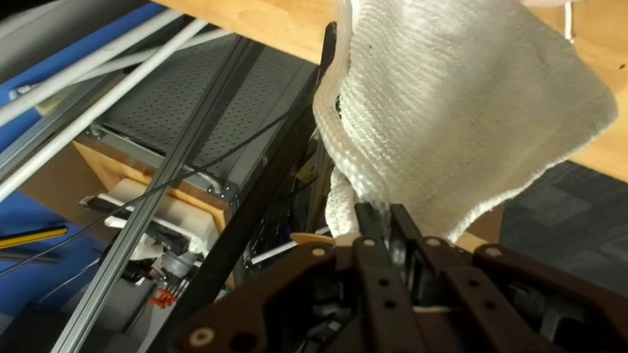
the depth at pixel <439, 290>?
approx. 11.1 centimetres
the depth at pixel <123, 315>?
approx. 273.1 centimetres
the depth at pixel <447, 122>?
approx. 19.7 centimetres
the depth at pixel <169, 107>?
approx. 116.4 centimetres
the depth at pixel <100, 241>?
approx. 186.6 centimetres
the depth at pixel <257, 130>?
approx. 123.3 centimetres
